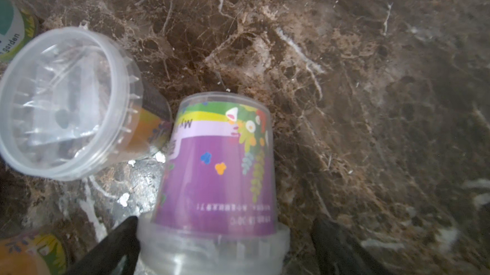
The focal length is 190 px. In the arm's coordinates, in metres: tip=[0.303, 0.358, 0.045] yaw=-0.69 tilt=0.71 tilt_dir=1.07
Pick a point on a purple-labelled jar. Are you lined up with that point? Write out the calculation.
Purple-labelled jar: at (213, 177)
Spot straight below the gripper: (234, 210)
Gap right in the image ≈ -0.003 m
Gap up in the image ≈ 0.023 m
Image right, in the arm's axes = (cos(yaw), sin(yaw)) = (cos(-0.69), sin(-0.69)) = (0.771, -0.637)
Image up, in the arm's axes = (-sin(yaw), cos(yaw)) = (0.637, 0.771)
Move = gap right × image right + gap up × image up = -0.003 × (0.771, -0.637) + 0.023 × (0.637, 0.771) = (0.012, 0.020) m
New position = tip + move = (0.303, 0.358) + (0.012, 0.020) = (0.315, 0.378) m
Length of the move = √(0.012² + 0.020²) = 0.023 m
Lined up (within 0.02 m)? 0.023 ≥ 0.02, so no
